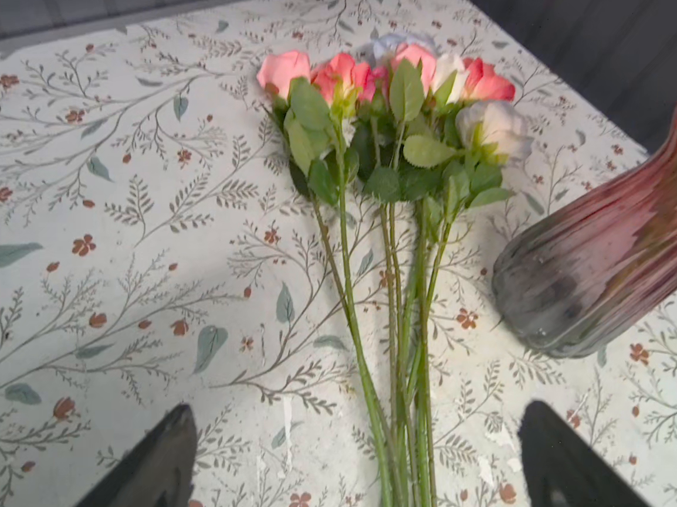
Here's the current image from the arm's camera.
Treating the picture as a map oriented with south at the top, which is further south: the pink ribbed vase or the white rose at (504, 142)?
The white rose.
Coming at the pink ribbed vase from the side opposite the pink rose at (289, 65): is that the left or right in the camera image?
Right.
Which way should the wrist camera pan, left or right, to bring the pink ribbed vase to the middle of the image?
Right.
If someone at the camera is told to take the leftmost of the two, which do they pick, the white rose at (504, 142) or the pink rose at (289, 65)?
The pink rose.
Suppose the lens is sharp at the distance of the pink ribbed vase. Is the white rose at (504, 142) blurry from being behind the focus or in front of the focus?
Behind the focus.
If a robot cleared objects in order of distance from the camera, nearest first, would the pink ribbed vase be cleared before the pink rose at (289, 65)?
Yes.
